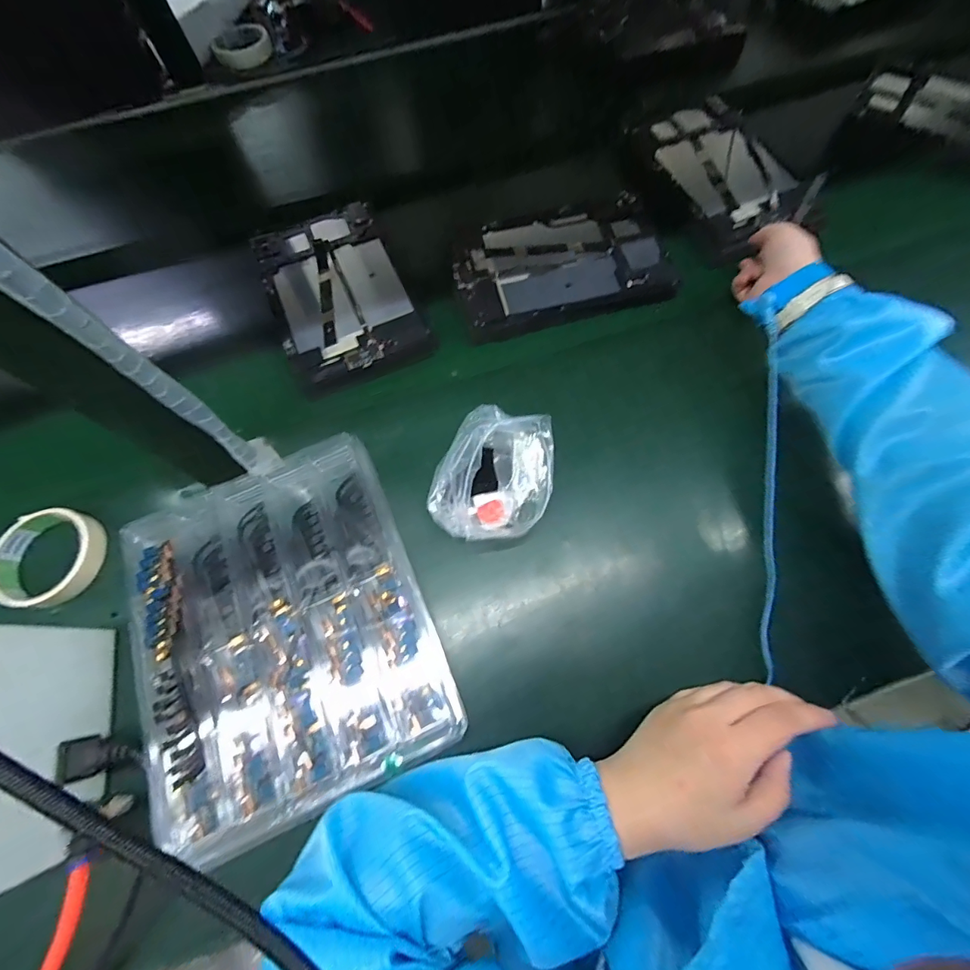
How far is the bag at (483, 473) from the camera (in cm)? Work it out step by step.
Opposite edges: (490, 404), (490, 540)
Actual span ≈ 11.9 cm
Span in pixels = 540 − 404 = 136 px
Focal length ≈ 430 px
Depth = focal length × actual span / span in pixels = 430 × 11.9 / 136 = 37.6 cm
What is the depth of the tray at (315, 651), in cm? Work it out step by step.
Opposite edges: (194, 492), (315, 816)
Actual span ≈ 29.1 cm
Span in pixels = √((315 − 194)² + (816 − 492)²) = 346 px
Depth = focal length × actual span / span in pixels = 430 × 29.1 / 346 = 36.2 cm
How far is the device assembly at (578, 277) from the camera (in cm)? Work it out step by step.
Opposite edges: (457, 293), (661, 244)
Actual span ≈ 24.1 cm
Span in pixels = √((661 − 457)² + (293 − 244)²) = 210 px
Depth = focal length × actual span / span in pixels = 430 × 24.1 / 210 = 49.3 cm
